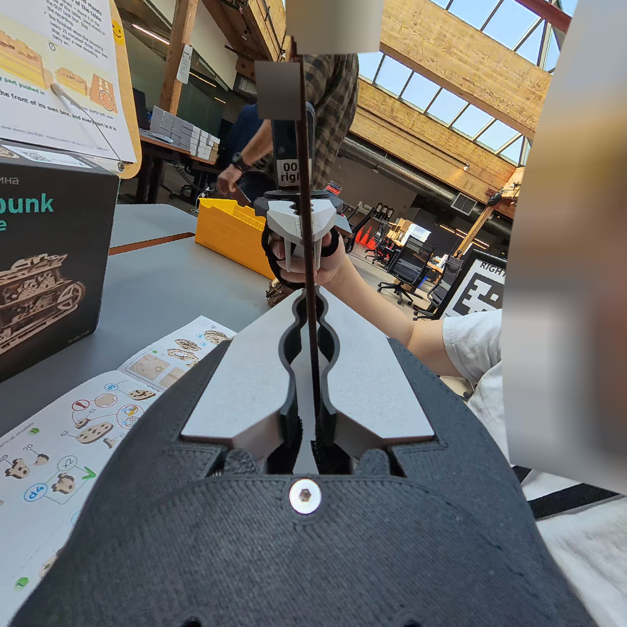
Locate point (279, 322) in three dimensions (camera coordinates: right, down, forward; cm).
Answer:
(-1.4, 0.4, 10.5)

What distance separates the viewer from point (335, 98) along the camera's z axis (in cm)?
116.3

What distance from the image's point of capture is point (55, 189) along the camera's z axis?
17.8 cm

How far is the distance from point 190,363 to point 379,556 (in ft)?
0.994

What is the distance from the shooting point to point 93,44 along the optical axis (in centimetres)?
33.1

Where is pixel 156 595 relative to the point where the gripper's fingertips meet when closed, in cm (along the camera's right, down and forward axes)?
(-2.3, 5.7, -11.3)

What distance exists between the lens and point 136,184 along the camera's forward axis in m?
3.351

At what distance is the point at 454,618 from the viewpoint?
3.7 centimetres

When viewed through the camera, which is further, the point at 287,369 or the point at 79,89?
the point at 79,89

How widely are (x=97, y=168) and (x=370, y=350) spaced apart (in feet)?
0.851

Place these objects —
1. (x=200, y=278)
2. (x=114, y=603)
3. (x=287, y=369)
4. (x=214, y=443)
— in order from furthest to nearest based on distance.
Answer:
(x=200, y=278)
(x=287, y=369)
(x=214, y=443)
(x=114, y=603)

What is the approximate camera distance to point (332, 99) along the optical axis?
3.810 ft

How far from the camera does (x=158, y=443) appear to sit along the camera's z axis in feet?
0.208

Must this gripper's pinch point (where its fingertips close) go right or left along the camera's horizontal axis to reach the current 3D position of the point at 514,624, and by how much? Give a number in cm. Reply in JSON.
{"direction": "right", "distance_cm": 2.9}

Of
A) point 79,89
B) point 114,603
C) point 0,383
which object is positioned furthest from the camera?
point 79,89

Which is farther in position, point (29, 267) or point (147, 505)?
point (29, 267)

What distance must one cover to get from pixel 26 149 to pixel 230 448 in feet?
0.819

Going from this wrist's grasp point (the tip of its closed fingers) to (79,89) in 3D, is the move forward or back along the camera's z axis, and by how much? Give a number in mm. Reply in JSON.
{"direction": "forward", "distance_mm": 170}

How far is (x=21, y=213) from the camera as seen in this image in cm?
16.5

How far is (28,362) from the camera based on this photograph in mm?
224

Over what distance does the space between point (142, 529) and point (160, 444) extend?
19 mm

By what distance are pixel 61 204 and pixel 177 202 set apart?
13.597 feet

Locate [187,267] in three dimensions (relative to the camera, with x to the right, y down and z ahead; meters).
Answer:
(-0.247, -0.091, 0.516)

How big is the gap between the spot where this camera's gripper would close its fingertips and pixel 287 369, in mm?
75

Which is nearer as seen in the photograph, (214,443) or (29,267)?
(214,443)

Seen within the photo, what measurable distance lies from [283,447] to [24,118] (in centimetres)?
42.7

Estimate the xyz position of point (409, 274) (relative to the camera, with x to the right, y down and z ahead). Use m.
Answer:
(1.512, -0.623, 4.163)
